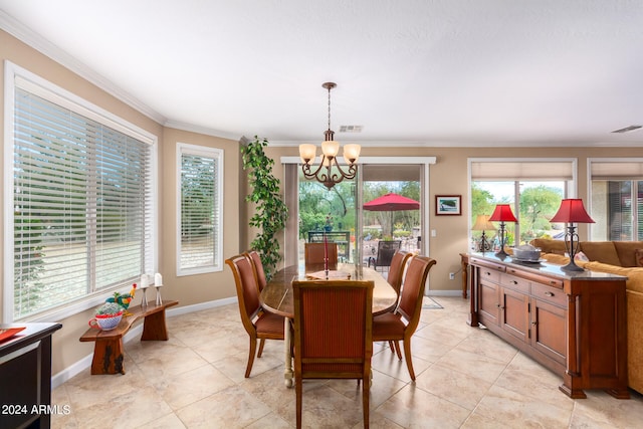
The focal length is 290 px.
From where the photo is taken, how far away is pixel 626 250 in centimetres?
402

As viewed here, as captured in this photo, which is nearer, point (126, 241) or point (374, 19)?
point (374, 19)

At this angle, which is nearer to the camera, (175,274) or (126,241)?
(126,241)

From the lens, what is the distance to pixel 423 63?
7.79 ft

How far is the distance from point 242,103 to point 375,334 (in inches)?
108

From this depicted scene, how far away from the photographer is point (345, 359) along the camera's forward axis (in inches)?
66.9

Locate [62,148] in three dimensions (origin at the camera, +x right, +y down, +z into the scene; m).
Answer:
(-2.12, -0.54, 2.34)

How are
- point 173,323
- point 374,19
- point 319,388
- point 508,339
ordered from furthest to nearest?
point 173,323 > point 508,339 > point 319,388 > point 374,19

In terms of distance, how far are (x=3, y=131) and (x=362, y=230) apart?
13.4 feet

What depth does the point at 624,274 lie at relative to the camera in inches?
83.4

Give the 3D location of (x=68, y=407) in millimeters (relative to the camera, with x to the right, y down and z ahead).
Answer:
(-1749, 1335, 1977)

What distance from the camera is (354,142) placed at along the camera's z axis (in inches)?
185

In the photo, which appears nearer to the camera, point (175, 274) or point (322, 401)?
point (322, 401)

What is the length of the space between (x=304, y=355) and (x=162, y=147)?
11.0ft

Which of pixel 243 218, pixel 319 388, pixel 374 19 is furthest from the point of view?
pixel 243 218

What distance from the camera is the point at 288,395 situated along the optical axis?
2.08 m

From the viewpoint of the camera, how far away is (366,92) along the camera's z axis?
9.61 feet

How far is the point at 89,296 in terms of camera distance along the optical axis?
2598 millimetres

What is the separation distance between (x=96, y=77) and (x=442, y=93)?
3.31m

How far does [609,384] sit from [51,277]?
14.0ft

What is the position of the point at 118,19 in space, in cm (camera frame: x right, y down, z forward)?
(-131, -126, 184)

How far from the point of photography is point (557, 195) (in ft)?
16.0

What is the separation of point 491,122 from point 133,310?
15.7 feet
